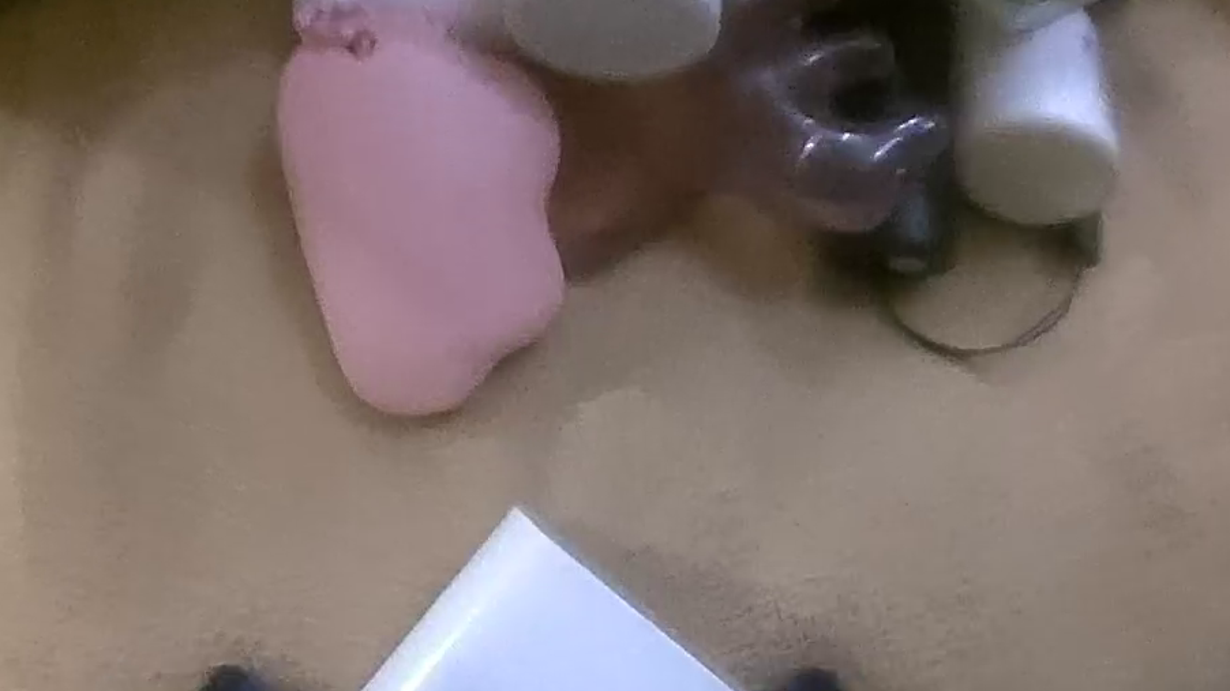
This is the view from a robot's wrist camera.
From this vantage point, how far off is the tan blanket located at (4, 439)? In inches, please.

4.9 inches.

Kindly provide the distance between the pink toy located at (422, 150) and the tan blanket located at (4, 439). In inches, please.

3.4 inches.

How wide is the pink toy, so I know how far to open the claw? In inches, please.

1.4 inches.

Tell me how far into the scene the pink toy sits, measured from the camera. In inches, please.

4.1 inches.

